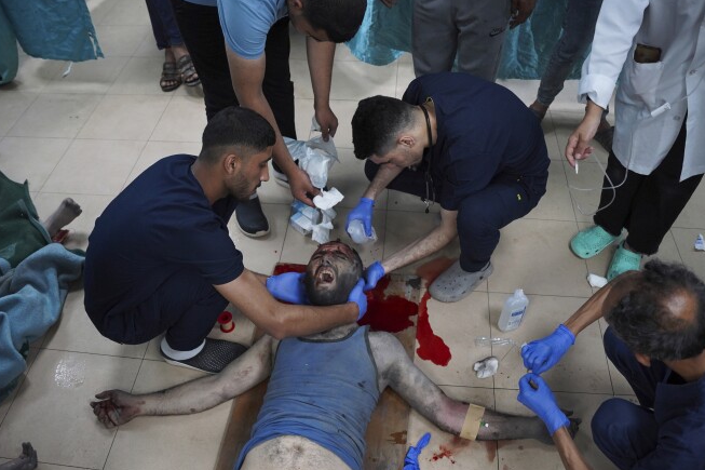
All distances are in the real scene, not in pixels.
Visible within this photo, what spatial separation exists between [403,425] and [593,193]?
66.5 inches

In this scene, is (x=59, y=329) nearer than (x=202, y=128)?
Yes

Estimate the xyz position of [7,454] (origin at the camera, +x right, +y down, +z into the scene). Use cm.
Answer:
(-132, 83, 204)

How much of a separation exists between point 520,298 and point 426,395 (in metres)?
0.58

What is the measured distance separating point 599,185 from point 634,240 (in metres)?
0.57

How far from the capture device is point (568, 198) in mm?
2903

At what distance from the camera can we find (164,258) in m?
1.69

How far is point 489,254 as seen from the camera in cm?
235

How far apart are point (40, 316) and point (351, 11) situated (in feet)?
5.85

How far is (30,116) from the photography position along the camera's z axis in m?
3.58

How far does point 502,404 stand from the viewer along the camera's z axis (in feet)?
6.88

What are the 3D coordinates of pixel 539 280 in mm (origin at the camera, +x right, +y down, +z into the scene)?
(876, 213, 2530)

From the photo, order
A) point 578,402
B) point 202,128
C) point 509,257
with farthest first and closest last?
1. point 202,128
2. point 509,257
3. point 578,402

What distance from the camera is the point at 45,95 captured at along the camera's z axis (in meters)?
3.75

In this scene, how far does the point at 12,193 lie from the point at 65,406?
1162 millimetres

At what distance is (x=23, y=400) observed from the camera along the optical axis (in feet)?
7.18

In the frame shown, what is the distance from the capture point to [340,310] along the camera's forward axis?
194 cm

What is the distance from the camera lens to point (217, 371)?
2226 mm

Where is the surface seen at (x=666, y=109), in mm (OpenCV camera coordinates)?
(1149, -457, 1989)

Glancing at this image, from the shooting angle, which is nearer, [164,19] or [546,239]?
[546,239]

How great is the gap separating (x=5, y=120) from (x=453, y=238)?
300cm

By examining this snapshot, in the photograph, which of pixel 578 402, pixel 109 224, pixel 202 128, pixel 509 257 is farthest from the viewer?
pixel 202 128

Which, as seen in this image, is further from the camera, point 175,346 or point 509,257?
point 509,257
